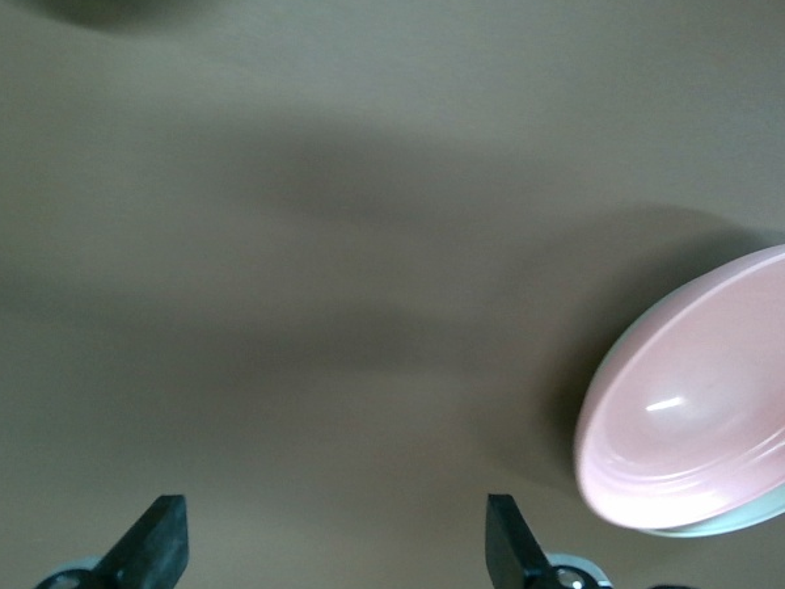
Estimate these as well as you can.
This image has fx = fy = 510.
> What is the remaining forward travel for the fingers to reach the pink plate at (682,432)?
About 14.7cm.
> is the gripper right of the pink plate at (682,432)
No.
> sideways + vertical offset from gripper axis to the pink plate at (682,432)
Right 20.4cm, then down 2.4cm.
